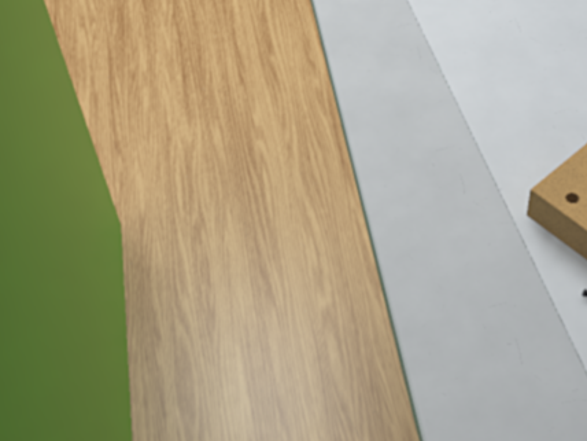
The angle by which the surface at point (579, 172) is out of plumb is 90 deg.
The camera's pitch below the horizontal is 51 deg.
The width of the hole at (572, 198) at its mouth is 1.1 cm.
